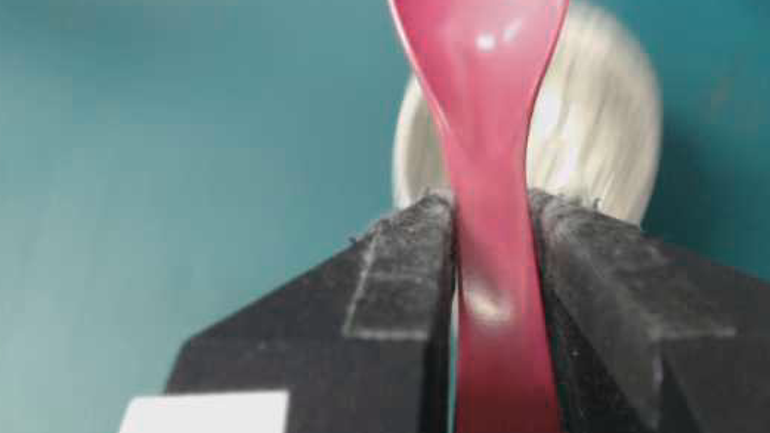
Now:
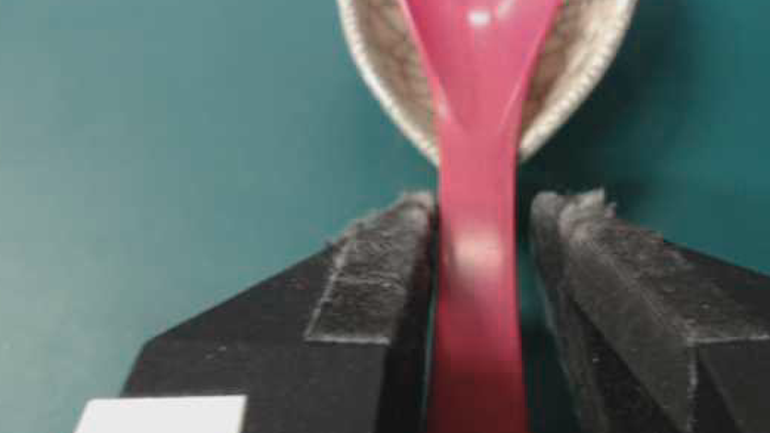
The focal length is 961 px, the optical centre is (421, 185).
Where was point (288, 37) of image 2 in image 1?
[357, 205]
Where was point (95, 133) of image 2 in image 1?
[194, 293]
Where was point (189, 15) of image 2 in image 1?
[272, 185]
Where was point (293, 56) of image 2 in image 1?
[361, 223]
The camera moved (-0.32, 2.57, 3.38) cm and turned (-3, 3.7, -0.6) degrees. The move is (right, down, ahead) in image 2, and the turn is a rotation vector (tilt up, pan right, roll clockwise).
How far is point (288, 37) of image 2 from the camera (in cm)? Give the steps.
Match in image 1: (357, 205)
Lens distortion: small
Corrected for the turn = (357, 205) rotated by (3, -3.7, 0.6) degrees = (294, 154)
Shift in y = 154 - 37 = 117 px
Pixels from centre = 154 - 185 = -31 px
Depth = (focal length × move down - pixels from centre × move ahead) / shift = (961 × 2.57 - (-31) × 3.38) / 117 = (2469.77 - (-104.78)) / 117 = 2574.55 / 117 = 22.0 cm
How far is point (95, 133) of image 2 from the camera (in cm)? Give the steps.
Match in image 1: (194, 293)
Lens distortion: small
Corrected for the turn = (194, 293) rotated by (3, -3.7, 0.6) degrees = (128, 241)
Shift in y = 241 - 133 = 108 px
Pixels from centre = 241 - 185 = 56 px
Depth = (focal length × move down - pixels from centre × move ahead) / shift = (961 × 2.57 - 56 × 3.38) / 108 = (2469.77 - 189.28) / 108 = 2280.49 / 108 = 21.1 cm
